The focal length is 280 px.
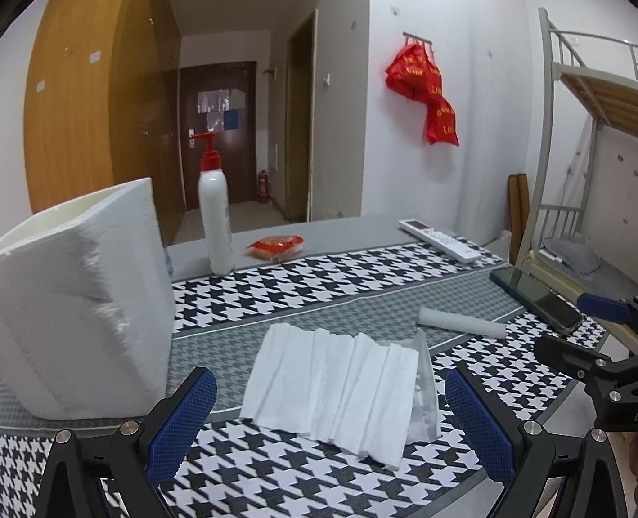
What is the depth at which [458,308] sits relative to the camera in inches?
12.20

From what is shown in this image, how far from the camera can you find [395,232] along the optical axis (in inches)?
21.37

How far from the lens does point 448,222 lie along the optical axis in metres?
1.729

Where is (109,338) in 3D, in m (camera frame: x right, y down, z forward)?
(-0.134, 0.046, 0.133)

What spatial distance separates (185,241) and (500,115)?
2955mm

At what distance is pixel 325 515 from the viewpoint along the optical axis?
0.113 m

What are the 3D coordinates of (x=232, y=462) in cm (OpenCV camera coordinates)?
(-6.1, 13.6, 14.5)

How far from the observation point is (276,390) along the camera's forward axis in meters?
0.204

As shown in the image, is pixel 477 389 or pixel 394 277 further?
pixel 394 277

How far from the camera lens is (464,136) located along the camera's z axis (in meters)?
1.483

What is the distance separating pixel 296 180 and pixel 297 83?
103.3 centimetres

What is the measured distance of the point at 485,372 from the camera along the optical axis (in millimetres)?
212

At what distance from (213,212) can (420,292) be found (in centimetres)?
28.8

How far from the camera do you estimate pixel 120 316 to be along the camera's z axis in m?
0.142

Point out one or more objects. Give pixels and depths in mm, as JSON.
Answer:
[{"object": "pump bottle", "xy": [215, 219], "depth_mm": 344}, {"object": "houndstooth table runner", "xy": [282, 492], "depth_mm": 127}]

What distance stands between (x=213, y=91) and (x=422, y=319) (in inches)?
152.52

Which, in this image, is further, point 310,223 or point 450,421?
point 310,223
